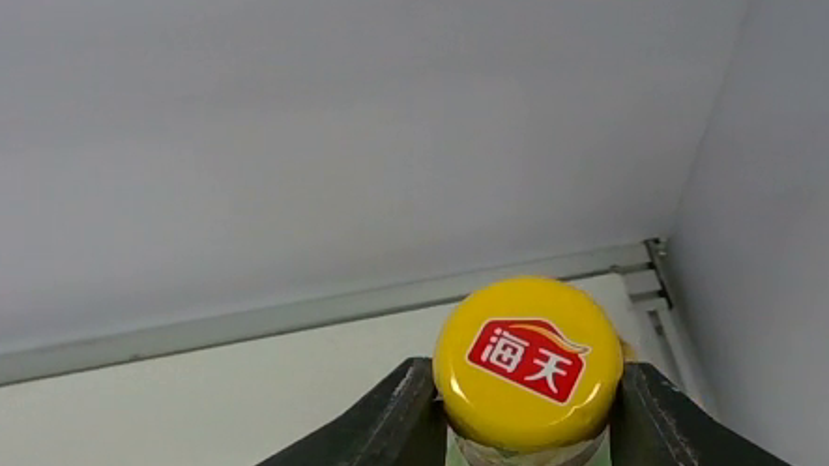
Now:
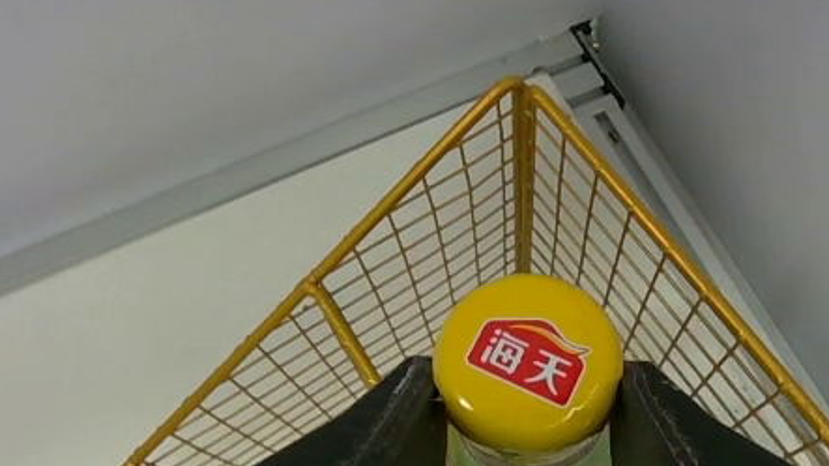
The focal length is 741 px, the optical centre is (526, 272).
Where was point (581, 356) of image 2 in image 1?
moved
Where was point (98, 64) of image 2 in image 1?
[321, 215]
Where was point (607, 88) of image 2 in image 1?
[662, 293]
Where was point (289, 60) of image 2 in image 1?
[440, 231]
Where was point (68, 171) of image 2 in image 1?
[271, 273]
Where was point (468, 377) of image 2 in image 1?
moved
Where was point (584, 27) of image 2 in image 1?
[655, 240]
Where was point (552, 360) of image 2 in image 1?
moved
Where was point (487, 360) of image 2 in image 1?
moved
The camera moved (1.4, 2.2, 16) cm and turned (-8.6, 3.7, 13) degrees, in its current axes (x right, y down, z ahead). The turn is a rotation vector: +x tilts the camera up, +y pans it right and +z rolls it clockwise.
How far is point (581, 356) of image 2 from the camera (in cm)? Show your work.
Match in image 1: it moved, so can't triangulate
Estimated depth ≈ 12.5 cm
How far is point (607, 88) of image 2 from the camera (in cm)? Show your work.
Match in image 1: (662, 293)
Lens distortion: small
Without the rotation = (662, 293) rotated by (8.6, -3.7, -13) degrees = (603, 157)
Shift in y = 157 − 88 = 69 px
Pixels from centre = 157 − 272 = -115 px
Depth = (focal length × move down − pixels from centre × move ahead) / shift = (741 × 2.2 − (-115) × 16) / 69 = (1630.2 − (-1840)) / 69 = 3470.2 / 69 = 50.3 cm
